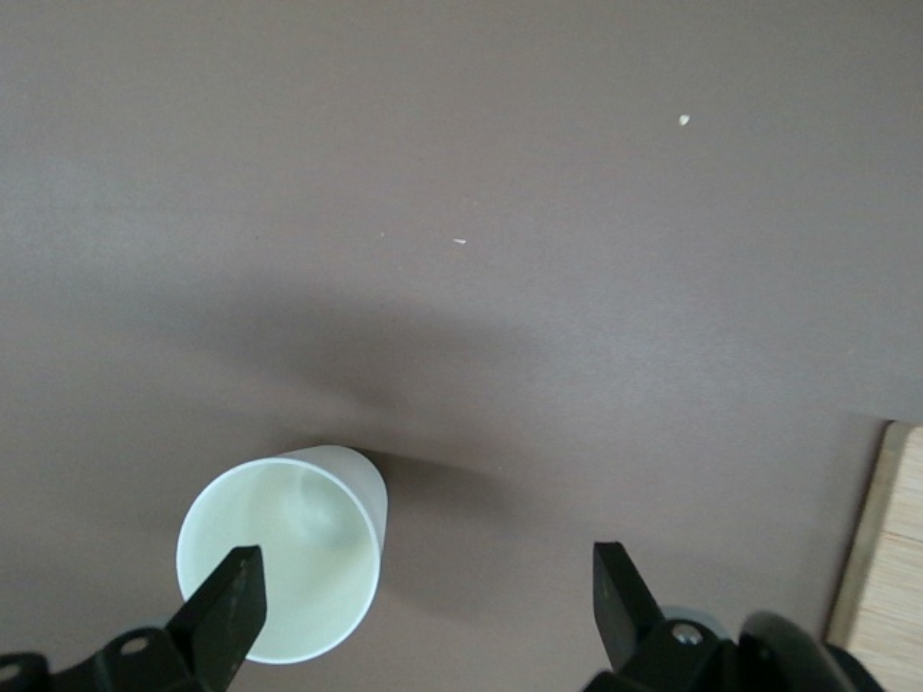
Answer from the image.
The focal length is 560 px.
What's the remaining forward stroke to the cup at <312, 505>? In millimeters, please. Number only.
119
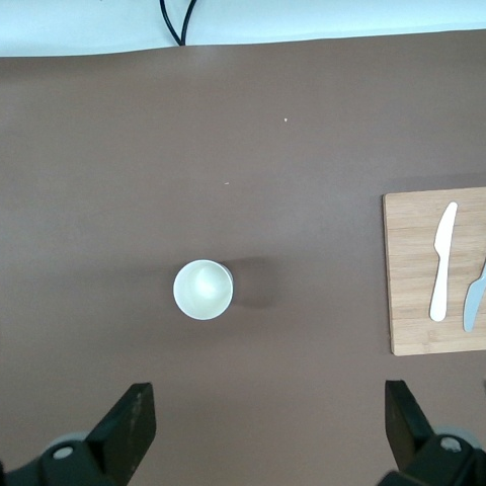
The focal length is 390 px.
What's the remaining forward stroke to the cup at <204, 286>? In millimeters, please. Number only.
415
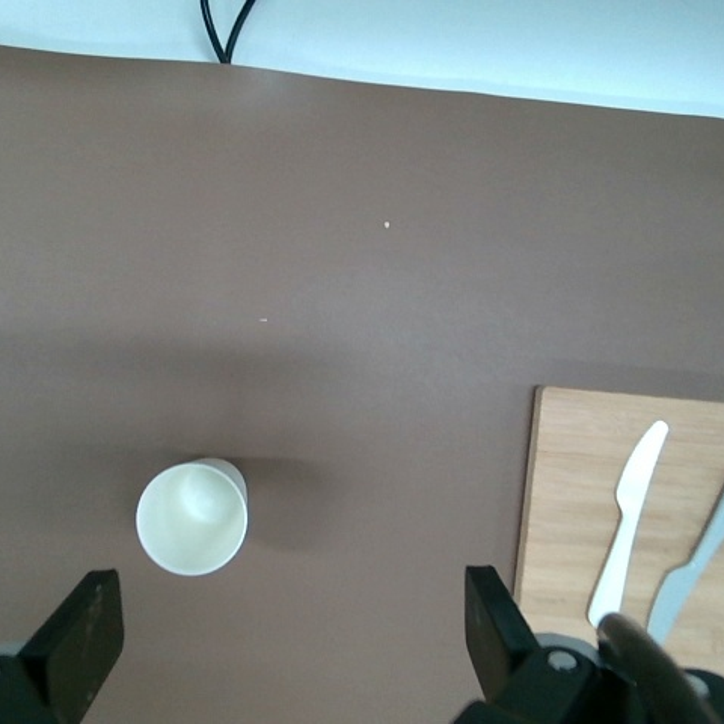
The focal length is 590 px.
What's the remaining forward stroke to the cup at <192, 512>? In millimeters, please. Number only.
305
